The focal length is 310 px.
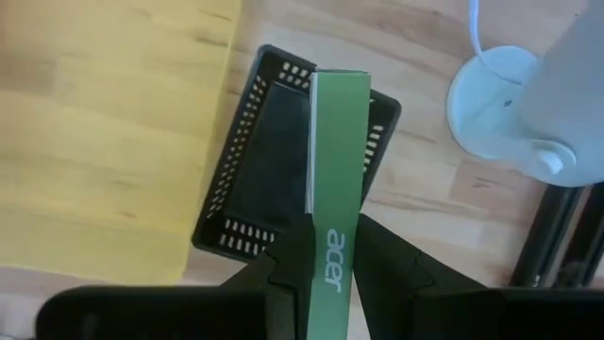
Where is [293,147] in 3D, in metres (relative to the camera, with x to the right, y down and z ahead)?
(-0.009, -0.020, 0.261)

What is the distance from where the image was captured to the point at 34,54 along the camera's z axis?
0.236 m

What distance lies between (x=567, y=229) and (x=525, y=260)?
5.4 centimetres

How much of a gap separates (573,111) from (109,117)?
0.324m

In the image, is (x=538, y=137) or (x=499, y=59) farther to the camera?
(x=499, y=59)

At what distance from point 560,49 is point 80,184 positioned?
364 millimetres

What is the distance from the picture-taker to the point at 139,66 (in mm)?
248

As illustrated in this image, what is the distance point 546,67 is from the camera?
195mm

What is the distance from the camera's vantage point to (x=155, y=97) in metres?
0.254

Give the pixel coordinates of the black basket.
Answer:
[229,193]

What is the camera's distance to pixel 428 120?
29.1cm

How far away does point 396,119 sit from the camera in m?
0.236

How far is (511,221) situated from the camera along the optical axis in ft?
1.075

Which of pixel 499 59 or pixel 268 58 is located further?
pixel 499 59

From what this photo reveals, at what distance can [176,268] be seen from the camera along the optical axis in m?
0.284

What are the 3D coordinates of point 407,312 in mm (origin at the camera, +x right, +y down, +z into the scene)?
(21, 28, 61)

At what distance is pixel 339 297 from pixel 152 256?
0.771 ft

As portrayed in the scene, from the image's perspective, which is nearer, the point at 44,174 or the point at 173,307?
the point at 173,307
